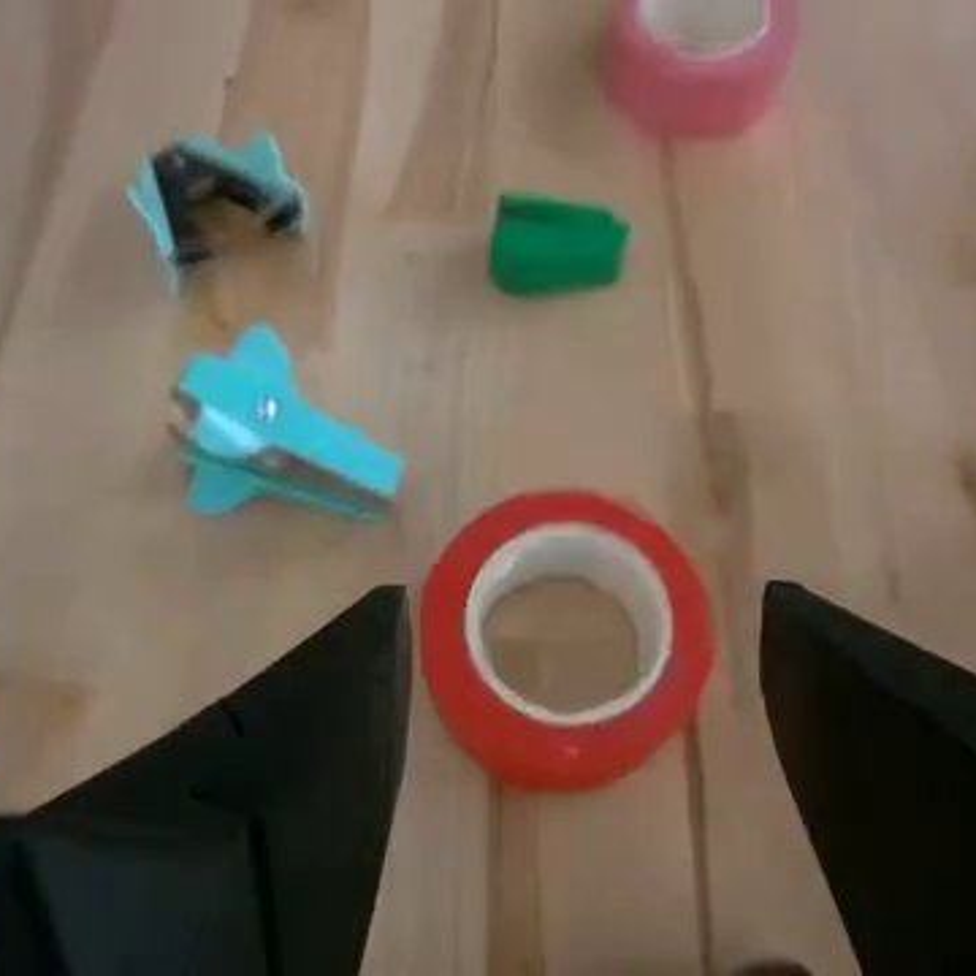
Input: Measuring in pixels up from the bottom edge of the photo, is the red tape @ (567, 633) at a greater height than the pink tape @ (692, 55)?
Output: no
Input: With y measured upward from the image's bottom edge, which of the red tape @ (567, 633) or the pink tape @ (692, 55) comes first when sorting by y descending?
Output: the pink tape
Input: What sign is the pink tape @ (692, 55)'s horizontal offset from centre if leftward counts as positive, positive or negative?
Output: negative
